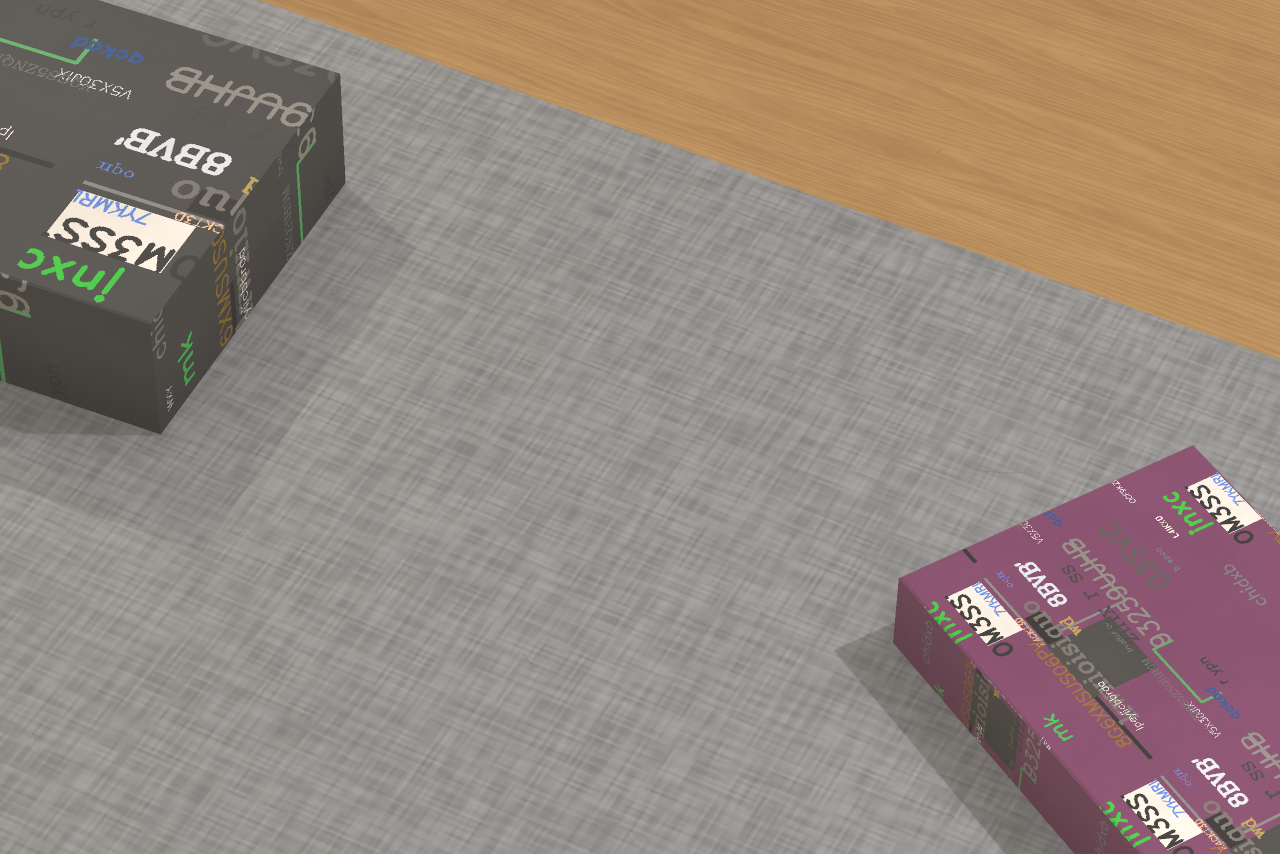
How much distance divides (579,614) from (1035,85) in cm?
148.7

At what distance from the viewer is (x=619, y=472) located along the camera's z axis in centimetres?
149.4

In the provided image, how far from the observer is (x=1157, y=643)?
139.1cm

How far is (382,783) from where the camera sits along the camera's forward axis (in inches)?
54.67

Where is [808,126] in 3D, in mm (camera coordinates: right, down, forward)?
(118, -210, 2833)

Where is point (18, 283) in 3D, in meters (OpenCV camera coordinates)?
(-0.226, -0.052, 1.478)

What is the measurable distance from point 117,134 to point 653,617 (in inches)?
11.18

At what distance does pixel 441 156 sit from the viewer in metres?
1.614

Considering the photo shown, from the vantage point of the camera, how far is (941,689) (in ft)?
4.642

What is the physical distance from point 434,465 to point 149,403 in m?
0.107

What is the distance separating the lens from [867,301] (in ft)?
5.115

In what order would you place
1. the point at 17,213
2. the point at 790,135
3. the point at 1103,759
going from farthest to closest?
the point at 790,135 > the point at 17,213 > the point at 1103,759

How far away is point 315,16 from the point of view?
9.545 ft

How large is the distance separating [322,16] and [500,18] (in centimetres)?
12.8

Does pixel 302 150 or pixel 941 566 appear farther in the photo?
pixel 302 150

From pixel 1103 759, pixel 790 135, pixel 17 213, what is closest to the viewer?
pixel 1103 759

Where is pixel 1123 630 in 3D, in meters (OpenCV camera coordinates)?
(0.166, 0.070, 1.395)

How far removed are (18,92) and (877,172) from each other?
1.315m

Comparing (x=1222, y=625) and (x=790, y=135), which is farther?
(x=790, y=135)

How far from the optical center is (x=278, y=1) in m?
2.920

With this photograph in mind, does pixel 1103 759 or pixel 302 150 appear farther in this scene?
pixel 302 150

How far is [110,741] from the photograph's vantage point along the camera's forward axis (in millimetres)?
1400

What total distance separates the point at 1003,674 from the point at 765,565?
0.118 metres
